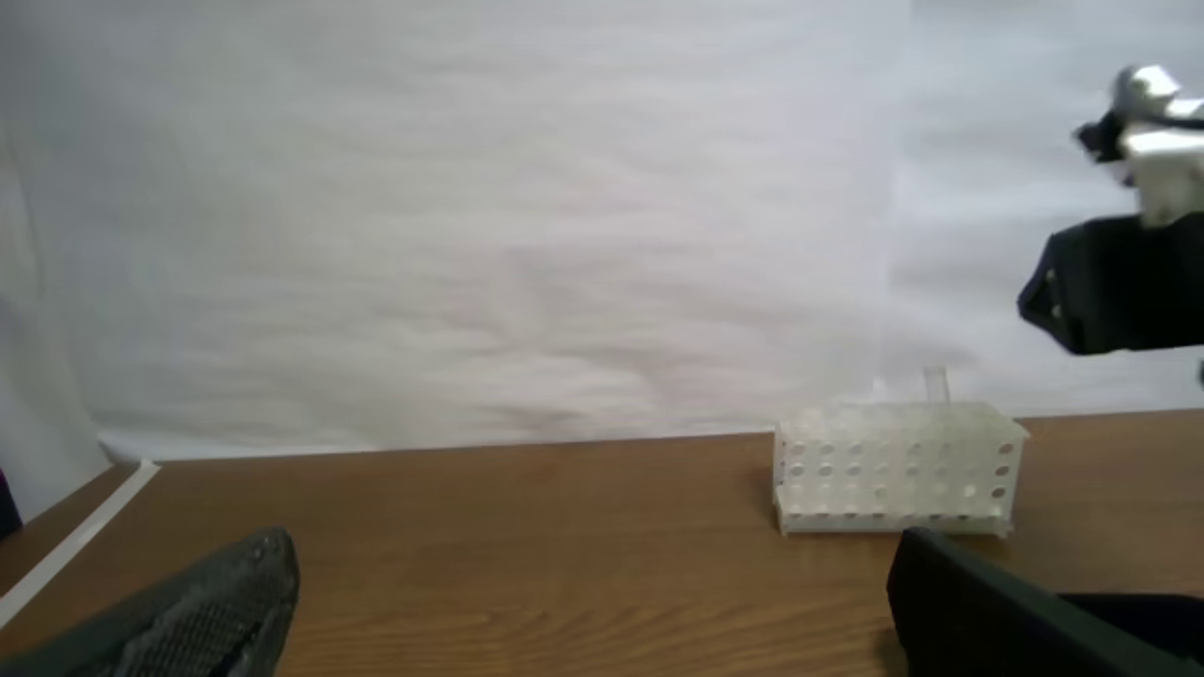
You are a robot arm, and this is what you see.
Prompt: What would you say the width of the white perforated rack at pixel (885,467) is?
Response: About 10.2cm across.

